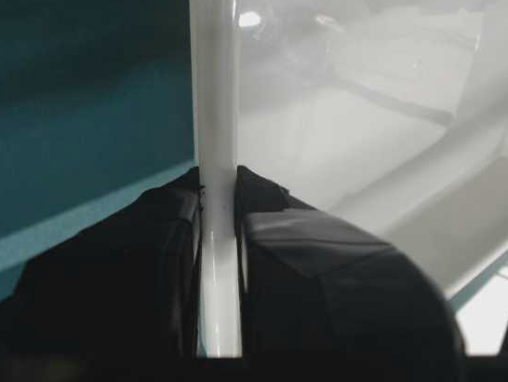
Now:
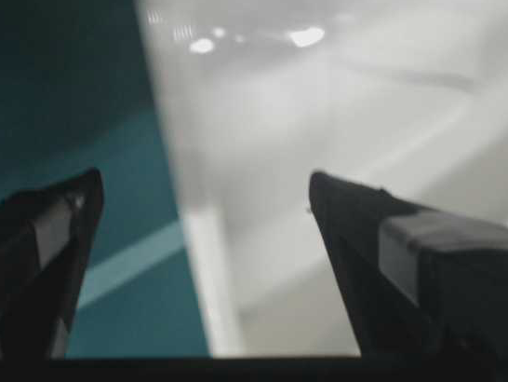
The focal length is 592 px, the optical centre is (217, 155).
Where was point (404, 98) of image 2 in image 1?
[413, 110]
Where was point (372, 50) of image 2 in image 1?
[397, 59]
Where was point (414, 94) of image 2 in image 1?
[423, 109]
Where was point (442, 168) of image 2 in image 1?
[431, 183]
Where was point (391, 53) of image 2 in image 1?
[412, 66]
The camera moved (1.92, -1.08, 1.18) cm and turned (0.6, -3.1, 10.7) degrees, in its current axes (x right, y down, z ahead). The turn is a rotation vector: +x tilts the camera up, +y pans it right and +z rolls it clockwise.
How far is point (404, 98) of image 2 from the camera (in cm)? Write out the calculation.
Match in image 1: (413, 110)
Lens distortion: small
Corrected for the turn = (413, 110) rotated by (-0.6, 3.1, -10.7) degrees = (437, 76)
Disparity in x = 437 - 404 = 33 px
Pixels from centre = 437 - 217 = 220 px
Depth = (focal length * move right - pixels from centre * move ahead) / disparity = (592 * 1.92 - 220 * 1.18) / 33 = (1136.64 - 259.6) / 33 = 877.04 / 33 = 26.6 cm
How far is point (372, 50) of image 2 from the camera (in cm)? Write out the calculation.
Match in image 1: (397, 59)
Lens distortion: small
Corrected for the turn = (397, 59) rotated by (-0.6, 3.1, -10.7) degrees = (411, 28)
Disparity in x = 411 - 372 = 39 px
Pixels from centre = 411 - 217 = 194 px
Depth = (focal length * move right - pixels from centre * move ahead) / disparity = (592 * 1.92 - 194 * 1.18) / 39 = (1136.64 - 228.92) / 39 = 907.72 / 39 = 23.3 cm
